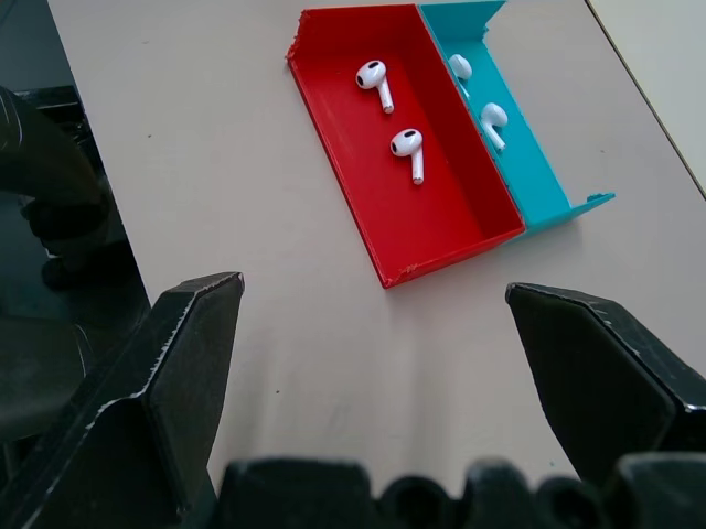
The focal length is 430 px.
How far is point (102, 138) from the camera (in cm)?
21.6
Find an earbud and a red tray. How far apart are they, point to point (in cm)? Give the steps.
Earbud: pixel (371, 76), depth: about 25.3 cm
Red tray: pixel (417, 228), depth: about 24.6 cm
Offset in the image plane: about 9.4 cm
Depth offset = 25.3 - 24.6 = 0.7 cm
Distance = sqrt(offset in the image plane^2 + depth offset^2) = sqrt(9.4^2 + 0.7^2) = 9.4 cm
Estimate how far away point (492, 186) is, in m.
0.236
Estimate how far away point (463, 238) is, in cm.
24.8
